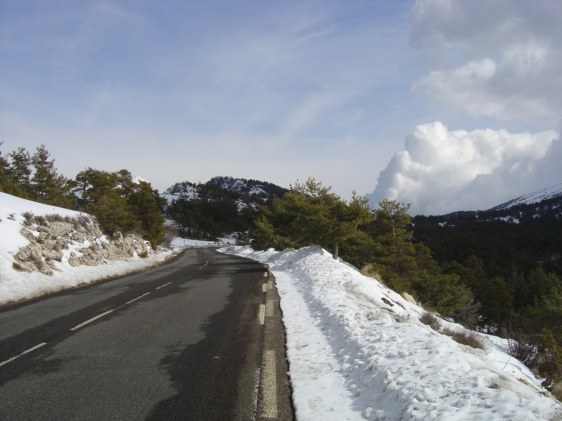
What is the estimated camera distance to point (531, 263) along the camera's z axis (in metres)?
68.2

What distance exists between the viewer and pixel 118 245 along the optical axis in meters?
25.5

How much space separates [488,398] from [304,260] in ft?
46.2

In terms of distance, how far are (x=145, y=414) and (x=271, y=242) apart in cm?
3555

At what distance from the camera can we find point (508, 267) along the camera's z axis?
6669 centimetres

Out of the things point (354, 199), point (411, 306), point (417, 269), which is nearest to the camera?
point (411, 306)

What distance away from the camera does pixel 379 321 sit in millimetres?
6293

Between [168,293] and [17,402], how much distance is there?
7.43 m

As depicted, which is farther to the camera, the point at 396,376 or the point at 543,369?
the point at 543,369

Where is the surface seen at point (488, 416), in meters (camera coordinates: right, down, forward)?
(1.90, 1.90, 2.83)

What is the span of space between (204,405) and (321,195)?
61.7 feet

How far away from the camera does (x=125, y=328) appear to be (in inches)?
266

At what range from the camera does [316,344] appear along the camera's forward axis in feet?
18.6

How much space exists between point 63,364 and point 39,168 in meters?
62.4

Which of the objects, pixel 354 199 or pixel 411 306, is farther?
pixel 354 199

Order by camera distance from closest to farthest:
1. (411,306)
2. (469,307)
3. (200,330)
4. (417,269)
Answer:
1. (200,330)
2. (411,306)
3. (417,269)
4. (469,307)

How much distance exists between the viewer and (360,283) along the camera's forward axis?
10.5 metres

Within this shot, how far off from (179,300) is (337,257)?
1193cm

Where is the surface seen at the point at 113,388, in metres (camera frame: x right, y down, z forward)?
(-2.20, 2.33, 4.04)

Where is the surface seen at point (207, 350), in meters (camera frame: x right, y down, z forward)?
(-1.28, 2.45, 5.39)

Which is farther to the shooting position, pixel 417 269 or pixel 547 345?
pixel 417 269

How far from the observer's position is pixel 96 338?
20.1ft

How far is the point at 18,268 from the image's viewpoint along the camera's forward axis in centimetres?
1341
